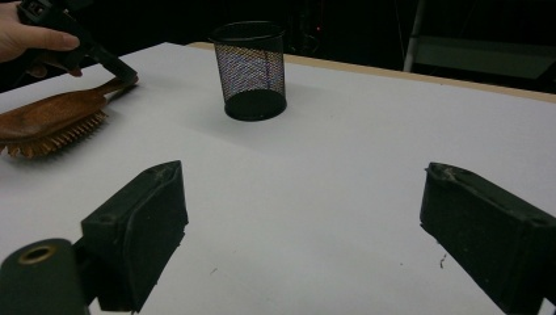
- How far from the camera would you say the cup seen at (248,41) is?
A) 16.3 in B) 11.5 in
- B) 11.5 in
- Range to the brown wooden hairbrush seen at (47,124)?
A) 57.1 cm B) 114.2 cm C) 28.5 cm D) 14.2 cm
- C) 28.5 cm
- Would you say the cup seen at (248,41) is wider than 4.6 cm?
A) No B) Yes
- B) Yes
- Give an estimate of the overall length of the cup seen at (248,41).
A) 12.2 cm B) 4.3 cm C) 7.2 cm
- A) 12.2 cm
